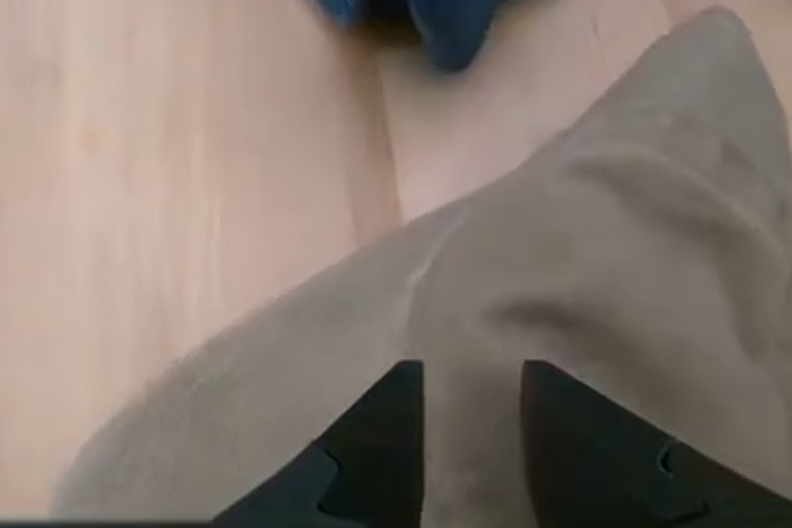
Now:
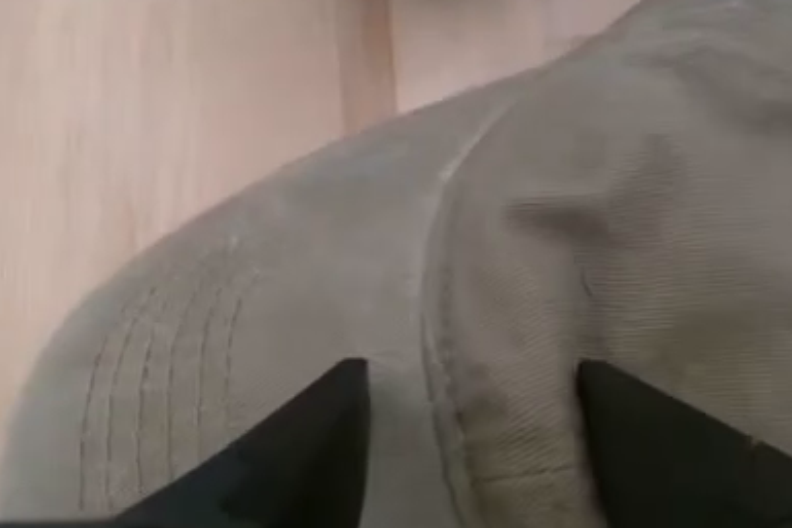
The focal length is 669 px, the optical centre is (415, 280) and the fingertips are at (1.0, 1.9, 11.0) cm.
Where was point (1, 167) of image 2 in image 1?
[37, 280]
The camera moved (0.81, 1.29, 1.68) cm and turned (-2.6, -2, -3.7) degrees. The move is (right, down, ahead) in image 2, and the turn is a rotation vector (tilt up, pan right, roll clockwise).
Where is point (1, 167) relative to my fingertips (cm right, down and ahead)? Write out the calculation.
Match in image 1: (37, 280)
Lens distortion: small
Corrected for the turn = (37, 280) rotated by (2.6, 2, 3.7) degrees = (68, 227)
Parallax in x = 68 - 1 = 67 px
Pixels from centre = 68 - 415 = -347 px
Depth = (focal length · move right - pixels from centre · move ahead) / parallax = (669 · 0.81 - (-347) · 1.68) / 67 = (541.89 - (-582.96)) / 67 = 1124.85 / 67 = 16.8 cm
Right of the camera ≈ -10.6 cm
Down from the camera ≈ -2.9 cm
Offset = (right, down, depth) - fingertips = (-10.6, -2.9, 16.8) - (1.0, 1.9, 11.0) = (-11.6, -4.8, 5.8) cm
Is that point where the fingertips would close? no
